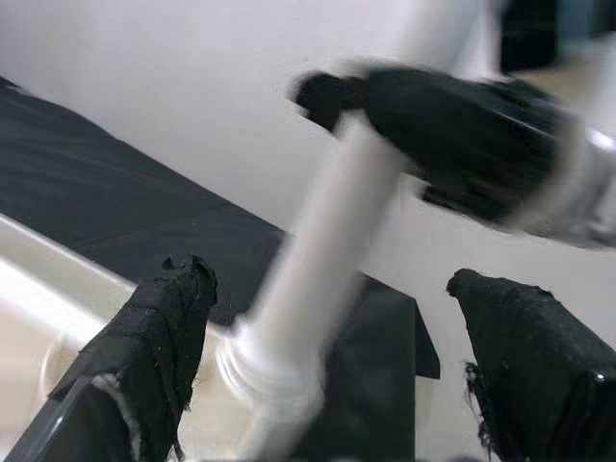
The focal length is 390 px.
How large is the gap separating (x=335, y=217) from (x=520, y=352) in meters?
0.116

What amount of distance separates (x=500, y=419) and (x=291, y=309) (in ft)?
0.440

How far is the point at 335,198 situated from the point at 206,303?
9.6cm

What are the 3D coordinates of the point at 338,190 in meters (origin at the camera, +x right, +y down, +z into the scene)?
(0.012, -0.019, 0.179)

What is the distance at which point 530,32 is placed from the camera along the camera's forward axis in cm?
15.6

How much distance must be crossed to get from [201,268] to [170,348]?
27 mm

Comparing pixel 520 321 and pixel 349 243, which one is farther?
pixel 349 243

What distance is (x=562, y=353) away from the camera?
0.215ft

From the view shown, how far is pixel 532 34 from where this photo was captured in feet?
0.512

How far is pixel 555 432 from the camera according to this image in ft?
0.214

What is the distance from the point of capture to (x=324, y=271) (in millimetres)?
194

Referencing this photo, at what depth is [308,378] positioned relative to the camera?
8.45 inches

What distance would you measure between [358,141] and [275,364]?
0.123 meters

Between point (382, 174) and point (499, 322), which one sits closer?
point (499, 322)

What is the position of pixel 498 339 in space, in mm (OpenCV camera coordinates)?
(40, 22, 83)

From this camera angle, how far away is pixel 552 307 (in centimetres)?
7.8

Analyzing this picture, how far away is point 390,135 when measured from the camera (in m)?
0.140

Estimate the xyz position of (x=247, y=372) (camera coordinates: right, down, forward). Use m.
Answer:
(-0.033, 0.072, 0.206)

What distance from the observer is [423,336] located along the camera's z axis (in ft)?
1.727
